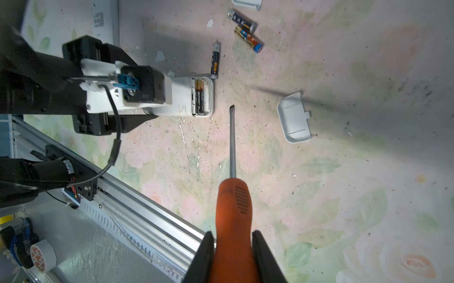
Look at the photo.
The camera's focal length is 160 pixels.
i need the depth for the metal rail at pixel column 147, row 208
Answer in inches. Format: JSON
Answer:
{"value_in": 13.0}
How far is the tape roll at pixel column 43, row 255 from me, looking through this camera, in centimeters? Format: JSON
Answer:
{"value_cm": 49.6}
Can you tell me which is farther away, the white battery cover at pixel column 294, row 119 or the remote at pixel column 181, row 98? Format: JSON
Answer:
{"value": "remote"}
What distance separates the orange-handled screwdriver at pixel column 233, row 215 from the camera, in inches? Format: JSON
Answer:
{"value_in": 3.2}
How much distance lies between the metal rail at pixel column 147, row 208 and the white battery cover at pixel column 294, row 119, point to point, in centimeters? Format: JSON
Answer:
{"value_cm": 32.2}
